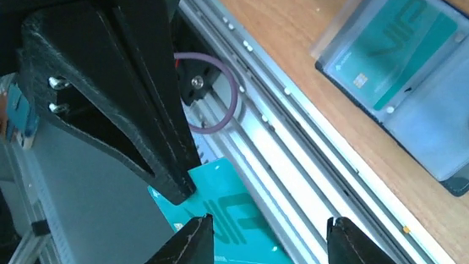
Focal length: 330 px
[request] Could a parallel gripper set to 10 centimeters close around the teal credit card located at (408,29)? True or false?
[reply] True
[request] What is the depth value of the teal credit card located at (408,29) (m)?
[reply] ~0.251 meters
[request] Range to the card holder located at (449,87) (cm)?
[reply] ~23.5 centimeters
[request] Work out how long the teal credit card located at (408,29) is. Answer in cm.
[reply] ~8.8 centimeters
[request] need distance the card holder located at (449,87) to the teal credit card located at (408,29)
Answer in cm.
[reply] ~5.3 centimeters
